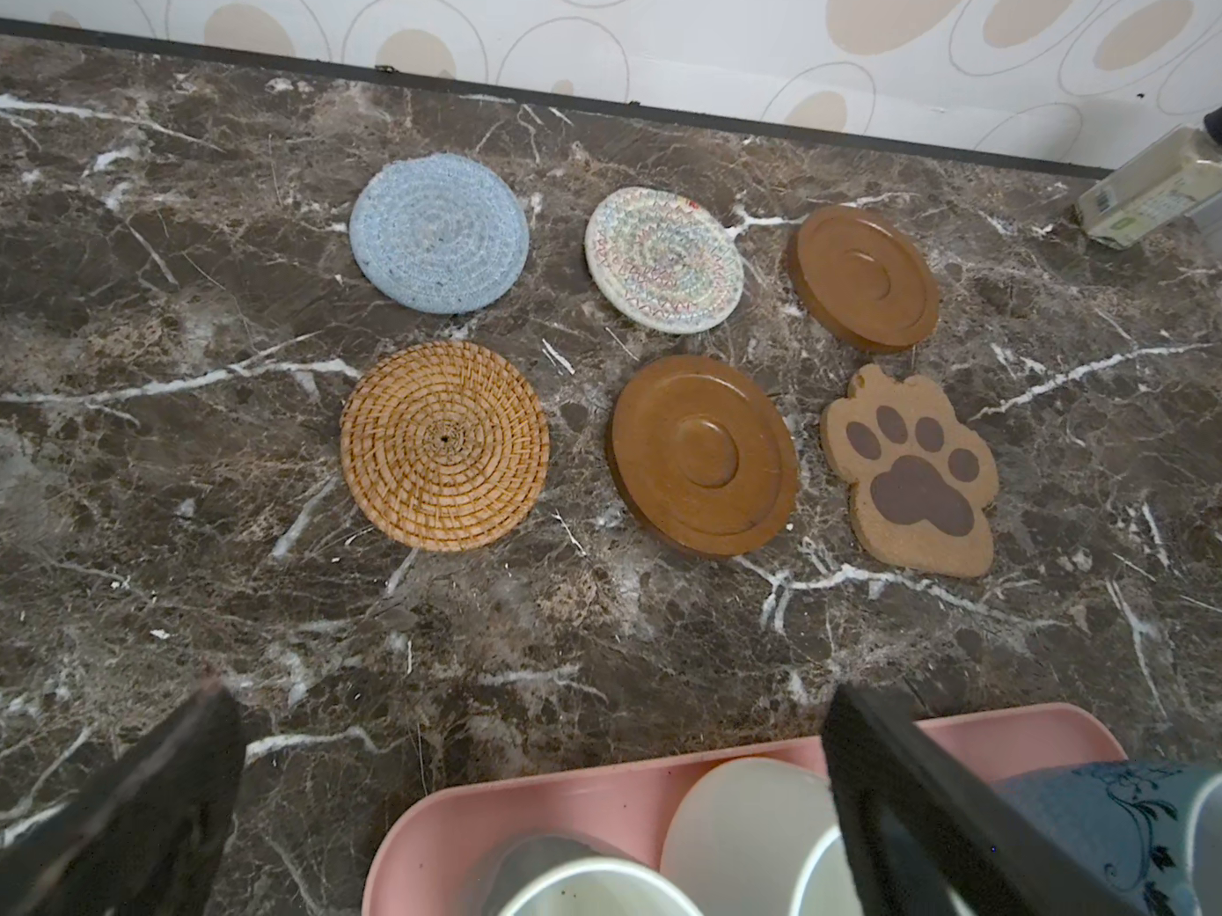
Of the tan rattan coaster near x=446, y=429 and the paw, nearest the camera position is the tan rattan coaster.
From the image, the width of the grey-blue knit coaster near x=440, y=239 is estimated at 0.104 metres.
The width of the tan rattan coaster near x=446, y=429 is 0.105 metres.
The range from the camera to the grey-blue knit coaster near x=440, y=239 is 0.350 metres.
